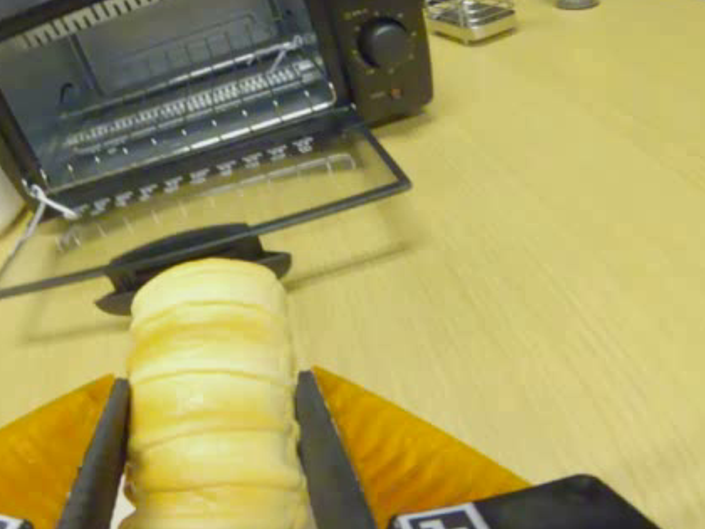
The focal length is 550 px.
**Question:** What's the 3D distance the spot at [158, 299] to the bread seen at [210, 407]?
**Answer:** I'd say 4.7 centimetres.

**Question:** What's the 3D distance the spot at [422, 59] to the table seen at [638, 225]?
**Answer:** I'd say 20.1 centimetres.

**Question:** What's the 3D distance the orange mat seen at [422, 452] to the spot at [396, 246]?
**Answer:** I'd say 21.1 centimetres.

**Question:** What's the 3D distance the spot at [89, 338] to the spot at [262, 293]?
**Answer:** I'd say 18.4 centimetres.

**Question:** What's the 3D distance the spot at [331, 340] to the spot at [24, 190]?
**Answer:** I'd say 27.0 centimetres.

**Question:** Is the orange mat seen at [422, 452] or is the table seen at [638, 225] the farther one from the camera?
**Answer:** It's the table.

